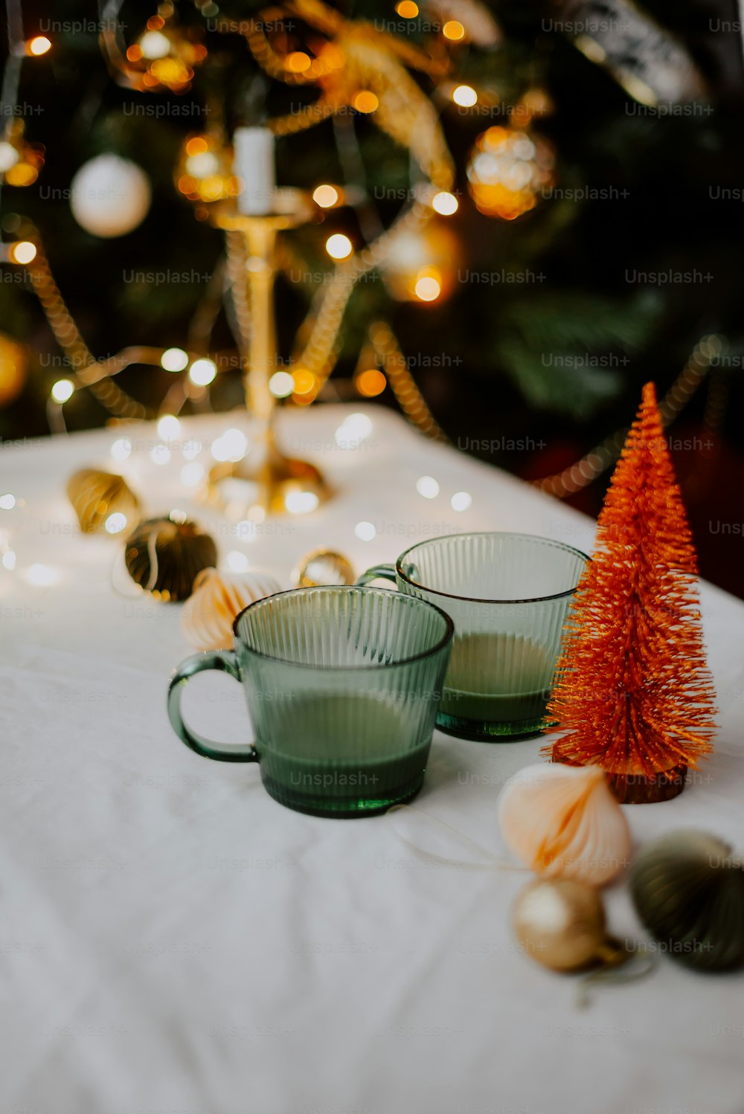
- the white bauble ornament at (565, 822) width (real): 5.6 centimeters
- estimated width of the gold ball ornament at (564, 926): 4.5 centimeters
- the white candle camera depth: 96.3 centimeters
